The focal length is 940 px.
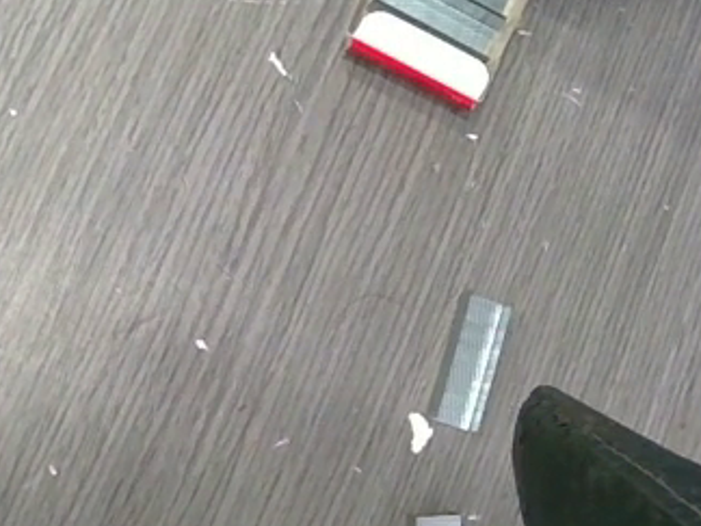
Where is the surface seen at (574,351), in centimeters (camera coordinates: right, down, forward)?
(6.2, 2.5, 26.7)

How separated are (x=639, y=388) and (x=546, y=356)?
0.095 ft

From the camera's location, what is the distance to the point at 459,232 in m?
0.264

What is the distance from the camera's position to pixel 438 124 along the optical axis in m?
0.266

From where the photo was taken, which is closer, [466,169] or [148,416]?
[148,416]

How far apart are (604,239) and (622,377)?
0.039 metres

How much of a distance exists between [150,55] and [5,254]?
6.6 cm

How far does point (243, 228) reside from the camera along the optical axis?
24.9cm

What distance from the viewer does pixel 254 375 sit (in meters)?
0.245

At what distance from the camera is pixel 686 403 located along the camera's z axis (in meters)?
0.274

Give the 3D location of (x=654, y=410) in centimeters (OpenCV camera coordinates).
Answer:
(8.5, 4.2, 27.1)

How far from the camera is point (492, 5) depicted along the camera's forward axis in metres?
0.263

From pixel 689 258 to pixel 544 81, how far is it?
0.216ft

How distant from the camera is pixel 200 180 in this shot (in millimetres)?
248

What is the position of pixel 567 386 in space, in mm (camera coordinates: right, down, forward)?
(59, 34, 266)

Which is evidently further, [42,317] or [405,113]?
[405,113]

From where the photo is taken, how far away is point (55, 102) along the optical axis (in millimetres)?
241

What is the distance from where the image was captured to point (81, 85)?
0.798 feet

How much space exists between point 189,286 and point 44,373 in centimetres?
4.3

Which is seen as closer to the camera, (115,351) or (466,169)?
(115,351)
